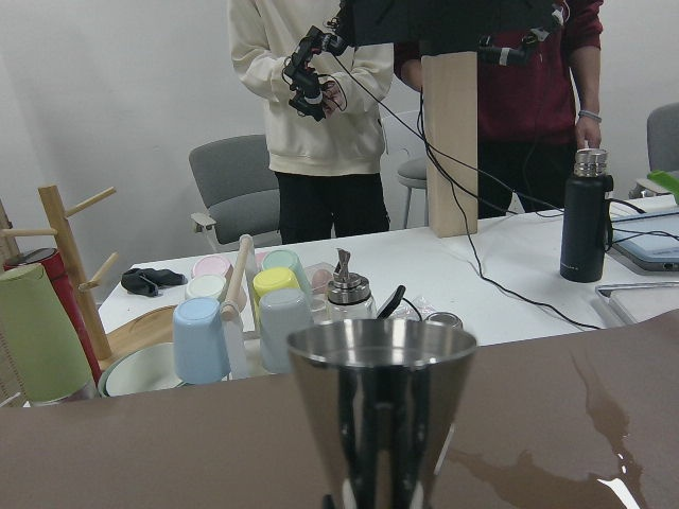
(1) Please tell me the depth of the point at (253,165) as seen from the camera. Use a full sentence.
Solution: Seen from the camera, the point at (253,165) lies at a depth of 2.1 meters.
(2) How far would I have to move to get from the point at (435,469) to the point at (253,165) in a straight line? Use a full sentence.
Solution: The direct distance between the point at (435,469) and the point at (253,165) works out to 2.0 meters.
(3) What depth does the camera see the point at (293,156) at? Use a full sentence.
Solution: From the viewpoint of this photo, the point at (293,156) is 1.6 meters away.
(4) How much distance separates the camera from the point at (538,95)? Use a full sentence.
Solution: From the lens, the point at (538,95) is about 1.4 meters away.
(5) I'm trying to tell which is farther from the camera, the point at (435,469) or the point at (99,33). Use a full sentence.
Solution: Comparing how far the point at (435,469) and the point at (99,33) are from the camera, the farther is the point at (99,33).
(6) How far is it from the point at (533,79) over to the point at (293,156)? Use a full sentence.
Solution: distance from the point at (533,79) to the point at (293,156) is roughly 0.7 meters
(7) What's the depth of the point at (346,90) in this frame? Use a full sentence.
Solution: The point at (346,90) sits 1.4 meters from the camera.
